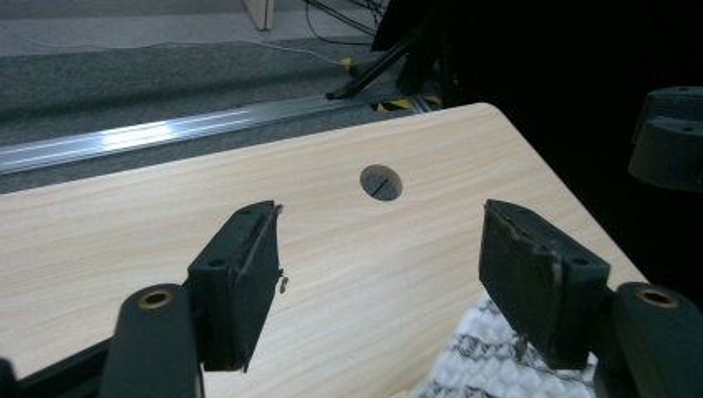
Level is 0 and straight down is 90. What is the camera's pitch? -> 54°.
